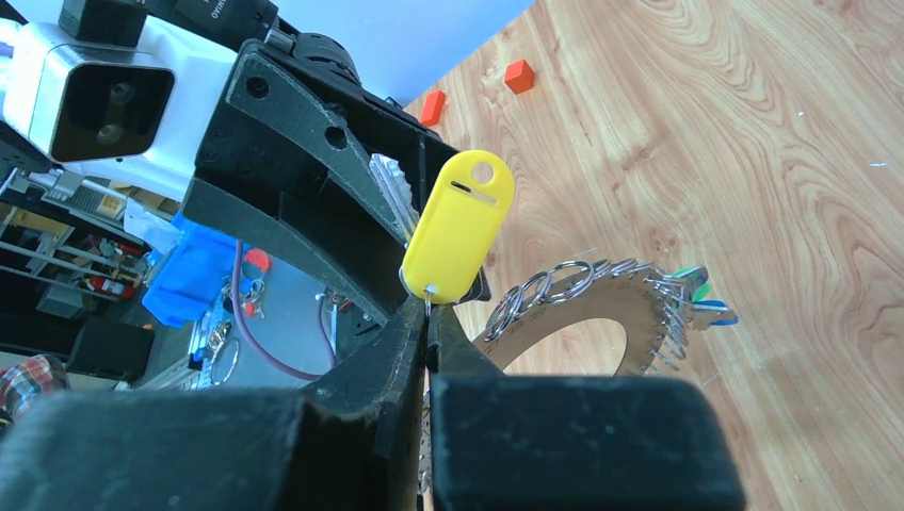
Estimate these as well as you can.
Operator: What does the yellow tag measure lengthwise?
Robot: 47 millimeters.
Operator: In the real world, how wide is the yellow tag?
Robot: 22 millimeters.
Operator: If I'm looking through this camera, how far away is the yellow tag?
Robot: 131 millimeters.
